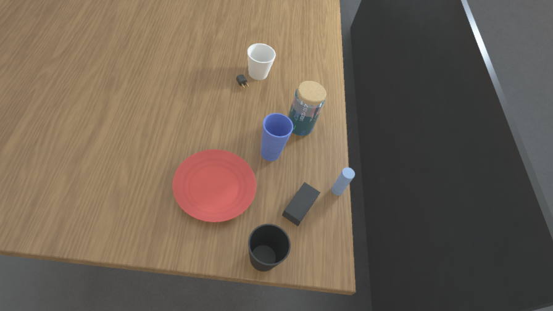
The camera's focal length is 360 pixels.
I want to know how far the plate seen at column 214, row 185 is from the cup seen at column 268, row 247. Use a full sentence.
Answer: The distance of the plate seen at column 214, row 185 from the cup seen at column 268, row 247 is about 18.4 cm.
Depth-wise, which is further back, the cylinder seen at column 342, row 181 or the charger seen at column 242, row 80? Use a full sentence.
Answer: Of the cylinder seen at column 342, row 181 and the charger seen at column 242, row 80, the camera is farther from the charger.
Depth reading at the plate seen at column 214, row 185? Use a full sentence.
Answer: The depth of the plate seen at column 214, row 185 is 81.4 cm.
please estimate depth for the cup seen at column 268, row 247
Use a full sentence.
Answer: The cup seen at column 268, row 247 sits 75.6 cm from the camera.
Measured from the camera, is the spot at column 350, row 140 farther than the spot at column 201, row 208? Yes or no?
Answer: Yes.
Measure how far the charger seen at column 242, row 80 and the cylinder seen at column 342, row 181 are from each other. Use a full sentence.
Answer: Going straight from the charger seen at column 242, row 80 to the cylinder seen at column 342, row 181 covers 39.7 cm.
